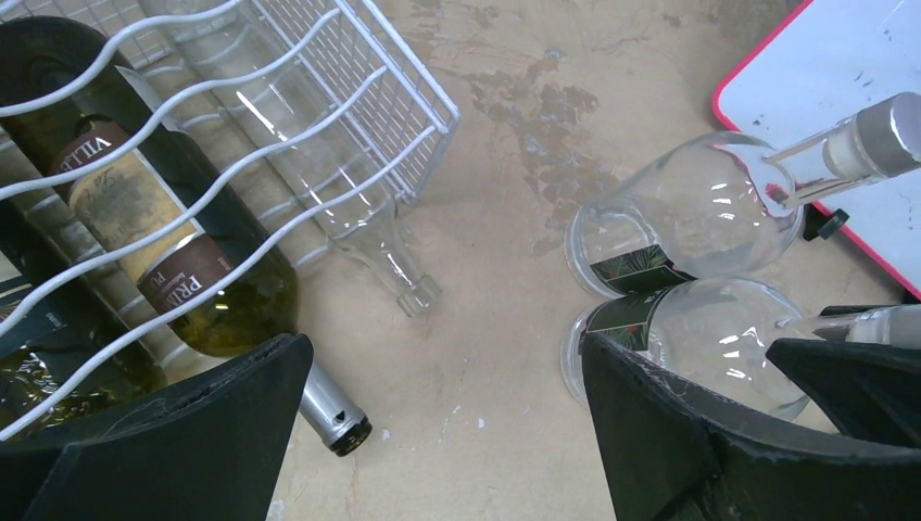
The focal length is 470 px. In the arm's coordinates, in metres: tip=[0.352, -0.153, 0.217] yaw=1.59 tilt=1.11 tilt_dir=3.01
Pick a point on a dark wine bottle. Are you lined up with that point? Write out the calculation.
Dark wine bottle: at (136, 194)
Spot straight below the gripper: (373, 367)
Gap right in the image ~ -0.136 m
Gap up in the image ~ 0.082 m
Image right, in the arm's axes = (cos(yaw), sin(yaw)) = (cos(1.59), sin(1.59)) = (-0.019, 1.000)
Image up, in the arm's axes = (-sin(yaw), cos(yaw)) = (-1.000, -0.019)
Move = gap right * image right + gap up * image up = -0.136 * (-0.019, 1.000) + 0.082 * (-1.000, -0.019) = (-0.079, -0.138) m
Goal = tip + move = (0.352, -0.153) + (-0.079, -0.138) = (0.273, -0.291) m
Distance to move = sqrt((-0.079)**2 + (-0.138)**2) = 0.159 m
Lined up (within 0.02 m)? 0.159 >= 0.02, so no
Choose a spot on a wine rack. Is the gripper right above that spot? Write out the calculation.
Wine rack: at (391, 105)
Spot straight below the gripper: (373, 367)
Gap right in the image ~ -0.008 m (as if seen from straight overhead; perspective puts the point's pixel right of the landing spot)
Gap up in the image ~ 0.153 m
Image right, in the arm's axes = (cos(yaw), sin(yaw)) = (cos(1.59), sin(1.59)) = (-0.019, 1.000)
Image up, in the arm's axes = (-sin(yaw), cos(yaw)) = (-1.000, -0.019)
Move = gap right * image right + gap up * image up = -0.008 * (-0.019, 1.000) + 0.153 * (-1.000, -0.019) = (-0.153, -0.011) m
Goal = tip + move = (0.352, -0.153) + (-0.153, -0.011) = (0.199, -0.164) m
Distance to move = sqrt((-0.153)**2 + (-0.011)**2) = 0.153 m
Lined up (within 0.02 m)? 0.153 >= 0.02, so no
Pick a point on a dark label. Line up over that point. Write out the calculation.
Dark label: at (638, 271)
Spot straight below the gripper: (373, 367)
Gap right in the image ~ 0.168 m
Gap up in the image ~ 0.065 m
Image right, in the arm's axes = (cos(yaw), sin(yaw)) = (cos(1.59), sin(1.59)) = (-0.019, 1.000)
Image up, in the arm's axes = (-sin(yaw), cos(yaw)) = (-1.000, -0.019)
Move = gap right * image right + gap up * image up = 0.168 * (-0.019, 1.000) + 0.065 * (-1.000, -0.019) = (-0.068, 0.167) m
Goal = tip + move = (0.352, -0.153) + (-0.068, 0.167) = (0.284, 0.014) m
Distance to move = sqrt((-0.068)**2 + 0.167**2) = 0.180 m
Already lined up (within 0.02 m)? 0.180 >= 0.02, so no
